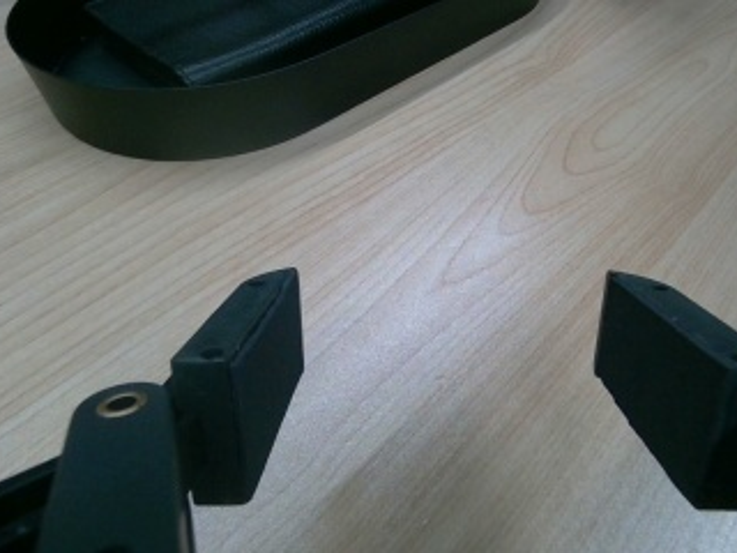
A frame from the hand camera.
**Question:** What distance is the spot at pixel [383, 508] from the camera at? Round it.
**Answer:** Looks like 0.12 m.

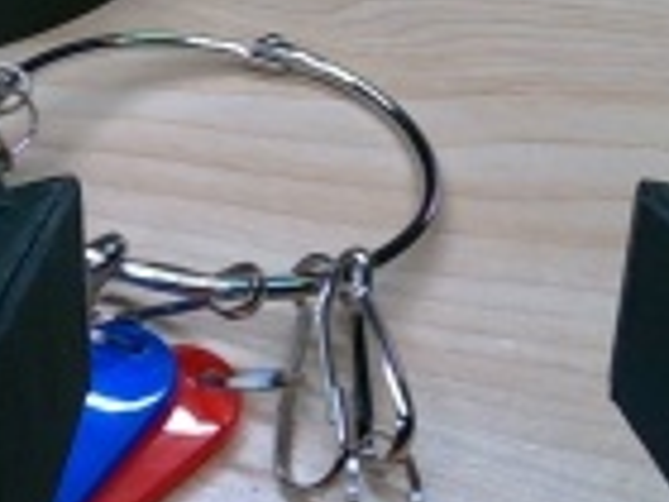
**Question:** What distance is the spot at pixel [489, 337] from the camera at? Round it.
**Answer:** Looks like 0.18 m.

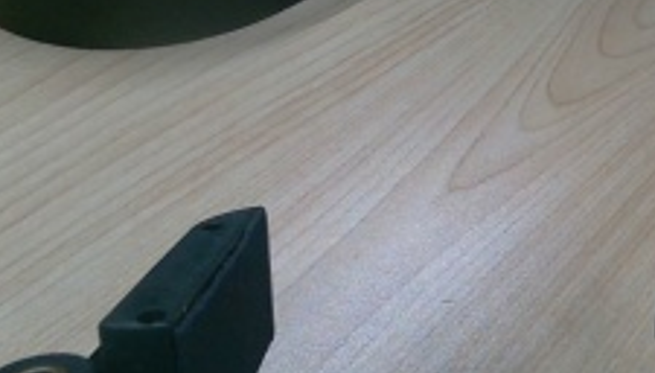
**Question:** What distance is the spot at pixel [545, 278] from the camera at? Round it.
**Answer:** Looks like 0.14 m.

